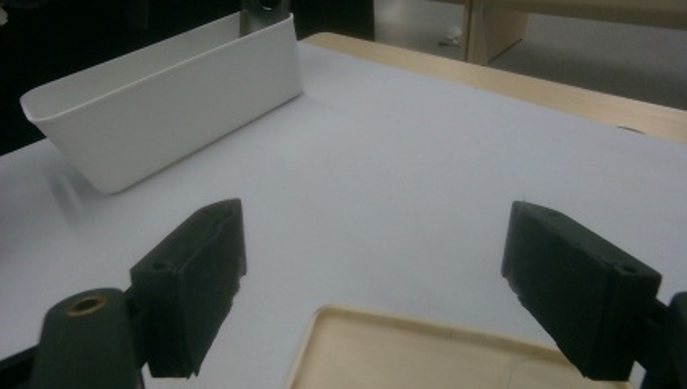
If this photo were flipped top to bottom, which half would the white box at 130,114 appear in, left or right?
(A) right (B) left
B
If the white box at 130,114 must end up exactly halfway across the photo, which way does it travel, left or right?
(A) right (B) left
A
